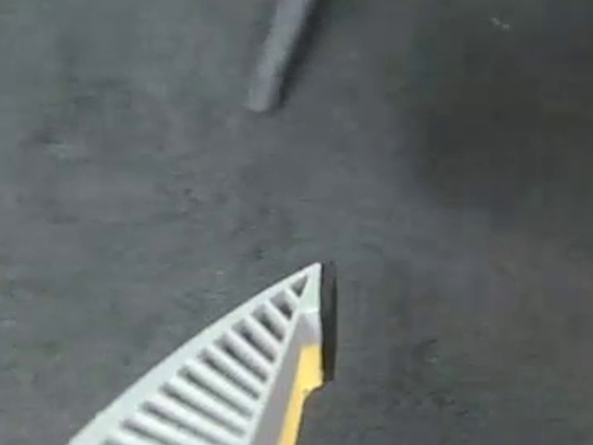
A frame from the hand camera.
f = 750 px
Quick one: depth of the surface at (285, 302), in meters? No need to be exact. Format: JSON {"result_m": 0.12}
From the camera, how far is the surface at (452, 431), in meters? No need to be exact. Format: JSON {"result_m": 0.17}
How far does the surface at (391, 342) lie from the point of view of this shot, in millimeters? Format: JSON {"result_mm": 163}
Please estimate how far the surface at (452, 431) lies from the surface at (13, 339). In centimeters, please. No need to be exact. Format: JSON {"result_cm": 10}
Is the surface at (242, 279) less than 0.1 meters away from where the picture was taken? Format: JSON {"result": false}
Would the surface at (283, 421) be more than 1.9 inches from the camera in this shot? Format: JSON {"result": true}
